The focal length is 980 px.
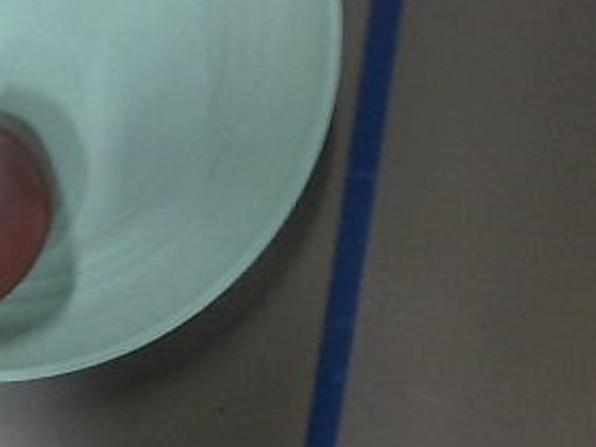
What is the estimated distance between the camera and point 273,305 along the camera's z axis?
31.1 centimetres

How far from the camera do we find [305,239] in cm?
30.9

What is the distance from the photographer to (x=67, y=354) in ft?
0.926

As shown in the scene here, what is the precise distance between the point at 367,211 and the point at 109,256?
0.080m

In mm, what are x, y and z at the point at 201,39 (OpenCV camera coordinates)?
(-28, -54, 288)

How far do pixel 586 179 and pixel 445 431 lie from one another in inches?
3.56

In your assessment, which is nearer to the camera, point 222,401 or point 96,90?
point 96,90

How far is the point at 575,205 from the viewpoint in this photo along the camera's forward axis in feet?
1.053

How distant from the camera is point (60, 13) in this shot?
280 mm

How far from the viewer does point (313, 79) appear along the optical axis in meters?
0.282

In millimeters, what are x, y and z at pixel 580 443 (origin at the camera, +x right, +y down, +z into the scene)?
(89, 69, 337)

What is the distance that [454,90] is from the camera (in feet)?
1.008

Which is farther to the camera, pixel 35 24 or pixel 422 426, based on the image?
pixel 422 426

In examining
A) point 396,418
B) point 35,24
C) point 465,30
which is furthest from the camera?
point 396,418

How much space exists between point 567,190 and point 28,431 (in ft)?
0.602

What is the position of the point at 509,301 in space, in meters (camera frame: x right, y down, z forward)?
(0.065, 0.024, 0.324)

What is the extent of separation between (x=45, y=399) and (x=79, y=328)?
0.032 meters

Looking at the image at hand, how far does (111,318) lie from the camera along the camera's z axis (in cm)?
28.9

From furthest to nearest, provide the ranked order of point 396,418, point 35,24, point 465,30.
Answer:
point 396,418 > point 465,30 > point 35,24

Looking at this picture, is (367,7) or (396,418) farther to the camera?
(396,418)

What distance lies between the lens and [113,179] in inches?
11.53

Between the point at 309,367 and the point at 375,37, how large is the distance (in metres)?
0.105

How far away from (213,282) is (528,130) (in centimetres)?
10.8
